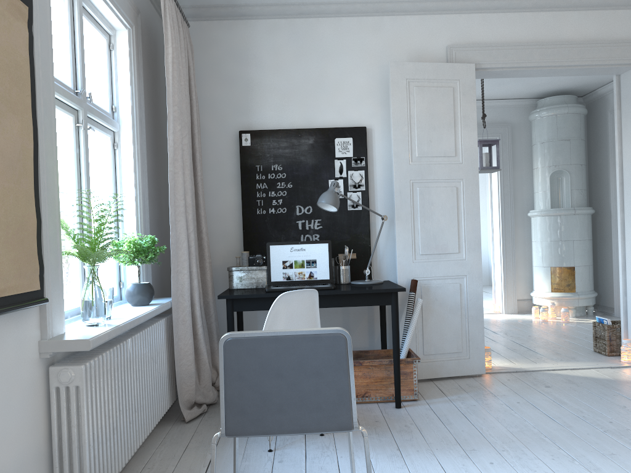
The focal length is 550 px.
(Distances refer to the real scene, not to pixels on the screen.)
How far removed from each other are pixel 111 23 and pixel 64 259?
1443 millimetres

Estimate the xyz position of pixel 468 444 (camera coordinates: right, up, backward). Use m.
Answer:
(0.78, -1.01, -2.80)

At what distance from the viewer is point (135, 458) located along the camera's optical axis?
9.12 feet

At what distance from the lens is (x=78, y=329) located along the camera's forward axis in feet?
7.31

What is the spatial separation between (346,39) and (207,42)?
104cm

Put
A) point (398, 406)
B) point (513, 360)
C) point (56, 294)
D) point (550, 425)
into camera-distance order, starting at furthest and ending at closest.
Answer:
point (513, 360)
point (398, 406)
point (550, 425)
point (56, 294)

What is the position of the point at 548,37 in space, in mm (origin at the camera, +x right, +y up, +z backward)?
(1774, 1592, -4167)

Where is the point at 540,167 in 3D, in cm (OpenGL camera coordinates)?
(282, 99, -686)

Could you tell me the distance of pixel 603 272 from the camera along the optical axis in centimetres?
698

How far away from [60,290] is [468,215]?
9.58ft

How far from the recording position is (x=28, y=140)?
1872 mm

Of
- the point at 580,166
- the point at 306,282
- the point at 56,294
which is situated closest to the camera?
the point at 56,294

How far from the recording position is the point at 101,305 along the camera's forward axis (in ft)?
7.53

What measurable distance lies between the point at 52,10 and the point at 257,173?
1.83 metres

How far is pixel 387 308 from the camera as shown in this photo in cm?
416

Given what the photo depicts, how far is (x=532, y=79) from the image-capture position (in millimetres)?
6228

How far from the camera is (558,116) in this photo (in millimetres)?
6681

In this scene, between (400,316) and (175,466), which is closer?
(175,466)

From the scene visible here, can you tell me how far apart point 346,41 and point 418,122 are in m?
0.84

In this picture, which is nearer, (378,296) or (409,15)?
(378,296)

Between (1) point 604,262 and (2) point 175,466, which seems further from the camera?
(1) point 604,262

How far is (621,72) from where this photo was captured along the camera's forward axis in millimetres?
4341

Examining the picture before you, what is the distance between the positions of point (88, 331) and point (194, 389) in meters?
1.36
